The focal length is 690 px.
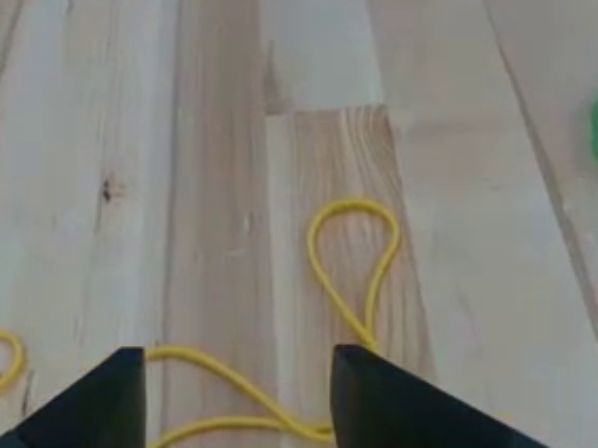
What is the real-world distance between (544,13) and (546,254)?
0.111 m

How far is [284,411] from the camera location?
191mm

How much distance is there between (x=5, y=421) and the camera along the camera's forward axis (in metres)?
0.191

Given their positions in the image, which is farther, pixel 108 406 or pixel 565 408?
pixel 565 408

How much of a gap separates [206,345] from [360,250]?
57 millimetres

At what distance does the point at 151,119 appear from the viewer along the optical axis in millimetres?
262

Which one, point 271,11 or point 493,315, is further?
point 271,11

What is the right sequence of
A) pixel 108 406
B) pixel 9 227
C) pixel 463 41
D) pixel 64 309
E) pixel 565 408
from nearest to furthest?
1. pixel 108 406
2. pixel 565 408
3. pixel 64 309
4. pixel 9 227
5. pixel 463 41

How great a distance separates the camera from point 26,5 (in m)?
0.313

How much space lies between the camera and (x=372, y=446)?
3.53 inches

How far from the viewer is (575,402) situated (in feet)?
0.627

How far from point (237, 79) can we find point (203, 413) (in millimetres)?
137

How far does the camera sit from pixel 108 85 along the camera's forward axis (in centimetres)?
27.6

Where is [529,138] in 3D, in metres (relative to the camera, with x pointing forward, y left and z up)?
(0.246, -0.075, 0.028)

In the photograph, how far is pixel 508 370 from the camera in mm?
197

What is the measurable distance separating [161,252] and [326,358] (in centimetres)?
6.6

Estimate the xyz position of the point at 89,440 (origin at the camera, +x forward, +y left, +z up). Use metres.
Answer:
(0.069, 0.022, -0.023)
